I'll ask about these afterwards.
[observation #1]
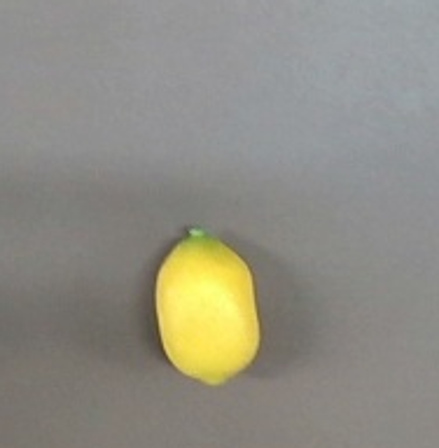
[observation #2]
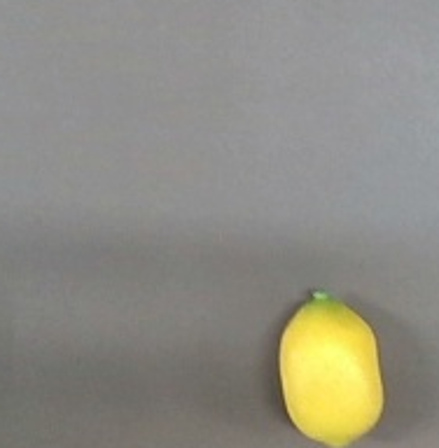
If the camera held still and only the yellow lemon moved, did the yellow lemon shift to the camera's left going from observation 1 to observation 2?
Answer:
no
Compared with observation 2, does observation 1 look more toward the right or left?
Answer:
right
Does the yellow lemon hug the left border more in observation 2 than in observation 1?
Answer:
no
